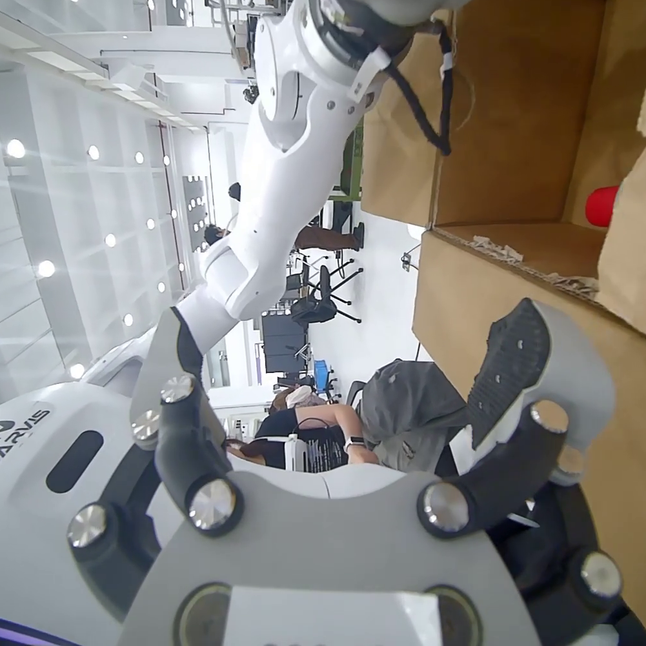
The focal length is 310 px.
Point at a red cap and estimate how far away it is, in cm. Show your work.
Pixel: (601, 208)
Edge pixels: (594, 226), (604, 187)
Size in the image = √((604 − 594)² + (226 − 187)²) = 40 px
Actual size ≈ 3.1 cm
Depth = focal length × actual size / size in the image = 310 × 3.1 / 40 = 24.0 cm
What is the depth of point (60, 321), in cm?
389.6
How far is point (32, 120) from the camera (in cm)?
345.7
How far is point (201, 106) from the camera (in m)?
5.539
